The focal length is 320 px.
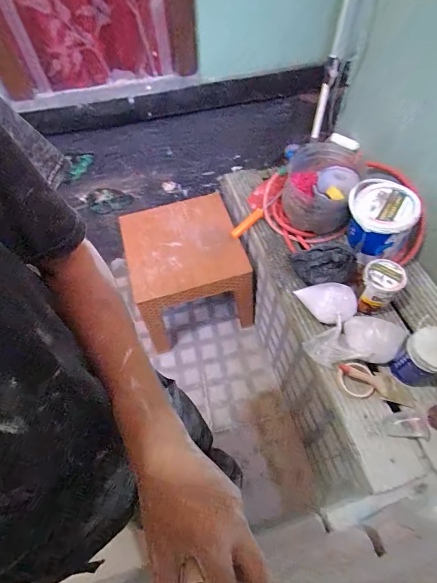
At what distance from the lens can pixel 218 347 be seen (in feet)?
4.97

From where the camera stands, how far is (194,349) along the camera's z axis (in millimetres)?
1529

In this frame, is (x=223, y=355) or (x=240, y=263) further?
(x=223, y=355)

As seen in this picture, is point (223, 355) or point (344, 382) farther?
point (223, 355)

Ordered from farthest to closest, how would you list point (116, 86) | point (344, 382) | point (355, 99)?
point (355, 99) > point (116, 86) > point (344, 382)

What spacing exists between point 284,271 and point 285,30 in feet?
2.04

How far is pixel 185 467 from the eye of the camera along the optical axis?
0.27 m

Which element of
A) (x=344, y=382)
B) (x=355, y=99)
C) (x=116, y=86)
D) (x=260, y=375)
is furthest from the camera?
(x=260, y=375)

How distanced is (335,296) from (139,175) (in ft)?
2.86

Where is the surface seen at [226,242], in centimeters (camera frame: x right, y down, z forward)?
(3.1, -18.8, 121.5)

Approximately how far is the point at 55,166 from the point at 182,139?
0.94 metres

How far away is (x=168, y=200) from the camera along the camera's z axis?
1.38 metres

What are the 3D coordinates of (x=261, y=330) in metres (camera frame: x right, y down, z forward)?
(0.197, 0.181, 1.456)

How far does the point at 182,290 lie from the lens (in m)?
1.15

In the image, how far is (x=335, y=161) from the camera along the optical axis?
1.05m

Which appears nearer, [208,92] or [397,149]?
[208,92]

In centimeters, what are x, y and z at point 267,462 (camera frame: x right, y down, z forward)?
(18.7, 65.7, 122.0)

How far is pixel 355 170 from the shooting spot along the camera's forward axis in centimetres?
98.7

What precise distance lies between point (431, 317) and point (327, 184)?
51.5 cm

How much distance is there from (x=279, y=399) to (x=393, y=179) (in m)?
0.90

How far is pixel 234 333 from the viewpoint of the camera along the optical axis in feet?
4.99

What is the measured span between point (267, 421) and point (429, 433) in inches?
25.32

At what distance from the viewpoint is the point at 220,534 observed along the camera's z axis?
0.762 feet
